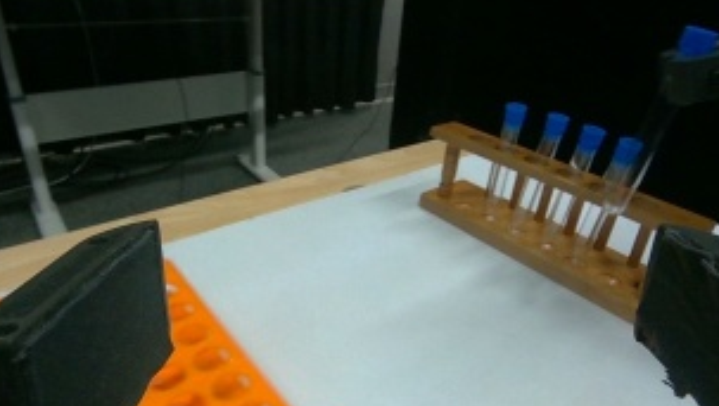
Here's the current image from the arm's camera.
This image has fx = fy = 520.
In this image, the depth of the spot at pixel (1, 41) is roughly 1.342 m.
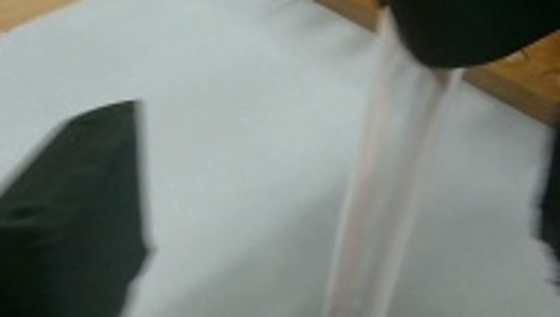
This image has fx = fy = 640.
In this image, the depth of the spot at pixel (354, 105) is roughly 0.333 m.
